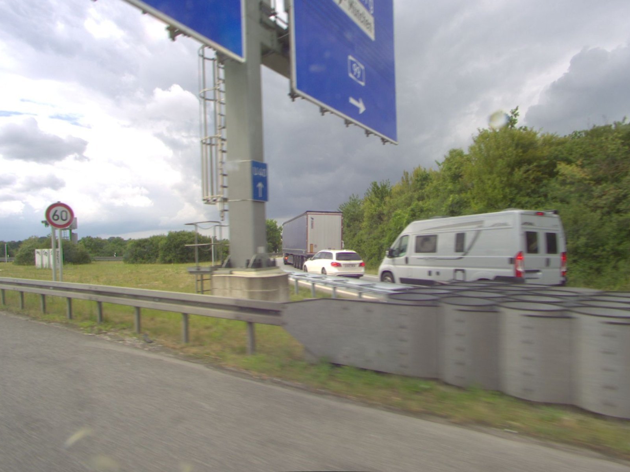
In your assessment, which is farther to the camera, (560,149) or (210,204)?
(560,149)

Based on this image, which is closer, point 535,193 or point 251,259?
point 251,259

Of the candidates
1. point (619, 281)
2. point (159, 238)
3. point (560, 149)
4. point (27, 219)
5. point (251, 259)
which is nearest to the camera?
point (251, 259)

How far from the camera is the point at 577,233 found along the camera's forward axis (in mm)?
16285

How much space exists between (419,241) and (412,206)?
20.3m

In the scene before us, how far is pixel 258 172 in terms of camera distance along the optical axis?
8.98 m

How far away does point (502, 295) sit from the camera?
15.2ft

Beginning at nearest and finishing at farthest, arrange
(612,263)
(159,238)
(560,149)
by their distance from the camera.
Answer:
(612,263) < (560,149) < (159,238)

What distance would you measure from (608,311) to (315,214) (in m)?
23.2

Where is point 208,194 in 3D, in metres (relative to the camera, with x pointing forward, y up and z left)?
(9.91, 1.02, 2.70)

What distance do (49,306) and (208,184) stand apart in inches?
196

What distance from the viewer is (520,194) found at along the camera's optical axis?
20.8 metres

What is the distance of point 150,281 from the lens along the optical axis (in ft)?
65.6

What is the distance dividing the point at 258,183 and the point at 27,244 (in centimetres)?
5215

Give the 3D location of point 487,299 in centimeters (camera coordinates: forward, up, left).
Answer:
(421, -68, -191)

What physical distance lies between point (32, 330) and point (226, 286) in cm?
360

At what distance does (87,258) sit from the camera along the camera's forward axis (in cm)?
5159

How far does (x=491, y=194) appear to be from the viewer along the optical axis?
67.8 feet

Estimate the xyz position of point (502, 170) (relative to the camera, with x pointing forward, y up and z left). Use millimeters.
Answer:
(20723, 3385, -10150)

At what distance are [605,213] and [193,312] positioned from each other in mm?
19520

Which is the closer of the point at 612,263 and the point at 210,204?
the point at 210,204

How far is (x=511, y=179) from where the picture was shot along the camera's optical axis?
68.3 ft

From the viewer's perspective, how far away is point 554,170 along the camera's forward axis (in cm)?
2238
